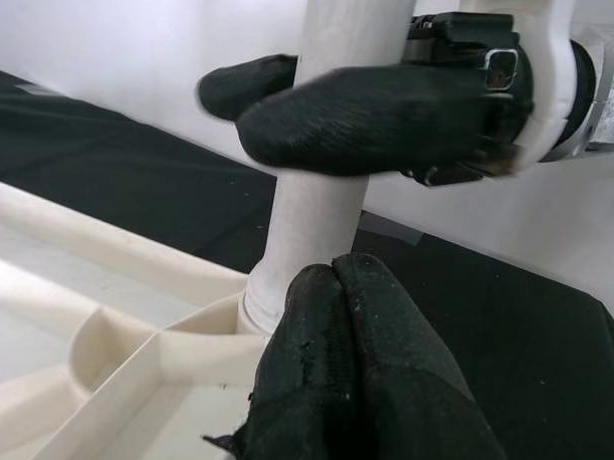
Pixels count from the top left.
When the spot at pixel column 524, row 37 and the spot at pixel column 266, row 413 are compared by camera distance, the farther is the spot at pixel column 524, row 37.
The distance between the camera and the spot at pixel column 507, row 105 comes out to 14.4 cm.
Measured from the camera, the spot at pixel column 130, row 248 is 24.1 cm away.
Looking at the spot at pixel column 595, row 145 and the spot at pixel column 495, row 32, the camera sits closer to the spot at pixel column 495, row 32.
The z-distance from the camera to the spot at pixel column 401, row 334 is 6.4 cm.
